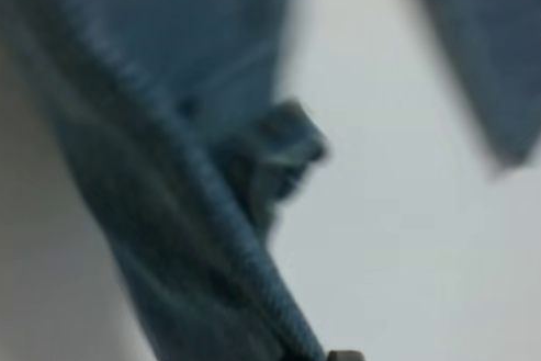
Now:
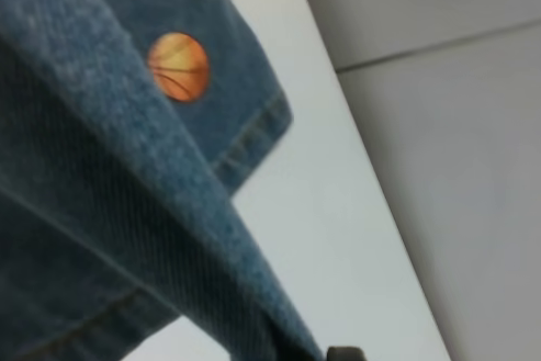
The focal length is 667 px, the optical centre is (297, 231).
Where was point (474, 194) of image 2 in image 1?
out of view
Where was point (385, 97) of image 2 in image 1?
out of view
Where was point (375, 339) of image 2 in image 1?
out of view
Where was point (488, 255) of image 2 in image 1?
out of view
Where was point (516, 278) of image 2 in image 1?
out of view
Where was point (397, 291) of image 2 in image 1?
out of view
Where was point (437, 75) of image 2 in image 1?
out of view
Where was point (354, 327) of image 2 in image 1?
out of view
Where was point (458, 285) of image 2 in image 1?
out of view
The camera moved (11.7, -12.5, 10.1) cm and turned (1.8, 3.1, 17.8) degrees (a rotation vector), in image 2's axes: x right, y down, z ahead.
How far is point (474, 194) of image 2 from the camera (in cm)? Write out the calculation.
In image 1: out of view, so can't triangulate
Estimated depth ≈ 39.1 cm
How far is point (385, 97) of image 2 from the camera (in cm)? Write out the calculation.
In image 1: out of view, so can't triangulate
Estimated depth ≈ 37.7 cm
